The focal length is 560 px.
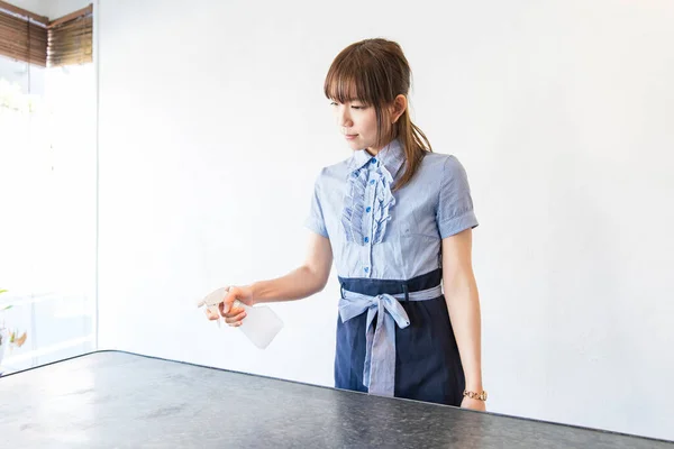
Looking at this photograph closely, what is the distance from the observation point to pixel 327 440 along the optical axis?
0.74 meters

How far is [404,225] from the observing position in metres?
1.20

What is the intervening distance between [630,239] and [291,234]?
1.32 meters

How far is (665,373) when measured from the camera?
178 centimetres

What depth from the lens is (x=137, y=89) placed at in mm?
2939

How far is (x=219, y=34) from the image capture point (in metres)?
2.66

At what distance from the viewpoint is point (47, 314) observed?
311cm

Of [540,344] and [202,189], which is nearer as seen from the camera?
[540,344]

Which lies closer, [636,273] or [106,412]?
[106,412]

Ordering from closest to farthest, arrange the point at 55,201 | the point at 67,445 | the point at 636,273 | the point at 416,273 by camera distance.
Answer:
the point at 67,445 < the point at 416,273 < the point at 636,273 < the point at 55,201

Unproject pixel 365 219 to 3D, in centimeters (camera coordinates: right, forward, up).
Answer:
(6, 125, 1)

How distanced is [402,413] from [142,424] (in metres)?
0.38

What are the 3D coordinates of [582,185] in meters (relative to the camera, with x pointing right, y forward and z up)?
(0.83, 1.89, 0.13)

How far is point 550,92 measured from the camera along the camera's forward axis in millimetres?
1928

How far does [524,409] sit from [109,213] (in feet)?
7.56

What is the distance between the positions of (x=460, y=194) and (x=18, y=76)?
272cm

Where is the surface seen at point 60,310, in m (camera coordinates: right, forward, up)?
(-1.55, 3.13, -0.48)

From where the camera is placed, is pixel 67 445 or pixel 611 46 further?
pixel 611 46

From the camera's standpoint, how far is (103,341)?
3.13 metres

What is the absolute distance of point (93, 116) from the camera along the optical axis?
10.2 feet

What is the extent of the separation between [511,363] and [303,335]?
0.89 meters

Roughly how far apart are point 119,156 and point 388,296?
2.29 metres

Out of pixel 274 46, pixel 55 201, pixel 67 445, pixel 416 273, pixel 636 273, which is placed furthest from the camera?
pixel 55 201
